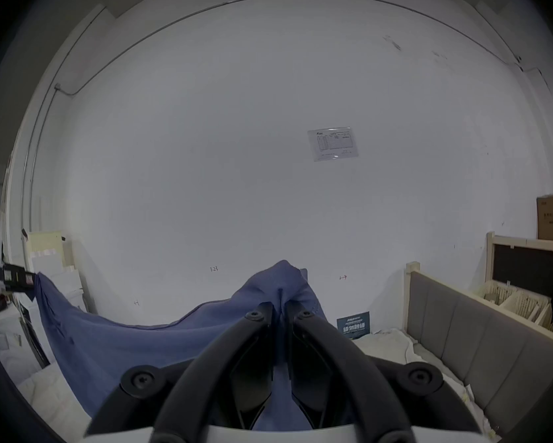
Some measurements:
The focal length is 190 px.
Q: How far is the point at (x=437, y=201) away from the point at (x=346, y=204), in centimetres? Tell me briefly.
A: Close to 55.6 cm.
Q: From where this photo was taken, how far away is the point at (x=408, y=122), in centimetres? Tell me briefly.
A: Estimated at 77.3 cm.
Q: For this image, determine the depth of the point at (x=437, y=201). (in centimetres) Tell me briefly.
A: Somewhere near 76.7 cm.
Q: What is the depth value of the point at (x=263, y=158), in centimetres? Tell me briefly.
A: 84.9 cm or so.
Q: Please give distance of the point at (x=210, y=353) from the point at (x=263, y=158). (in centimetres) Tell me briefly.
A: Somewhere around 86.4 cm.
Q: Is the point at (x=351, y=189) or is the point at (x=210, y=353) the farther one from the camera? Answer in a sentence.
A: It's the point at (x=351, y=189).
Q: What's the camera depth reading for the point at (x=346, y=204), in centimetres? Answer in a sentence.
A: The camera is 81.9 cm from the point at (x=346, y=204).
